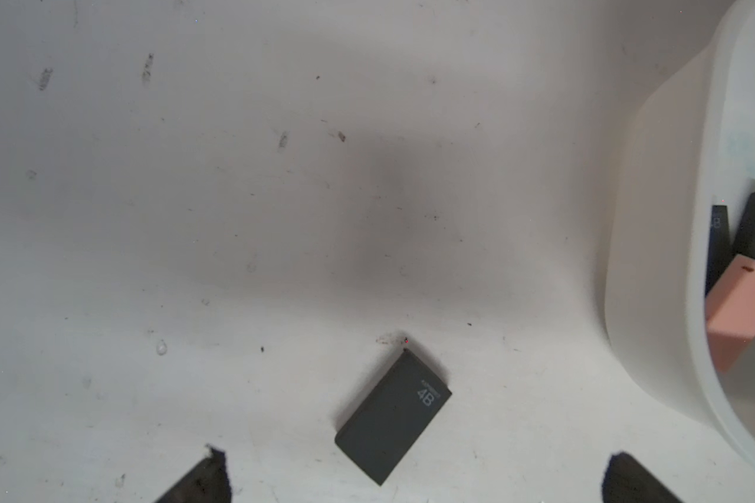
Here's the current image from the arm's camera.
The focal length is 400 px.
Input: Distance from the end of the fingers to the black eraser, please. I need it in cm.
Output: 6.5 cm
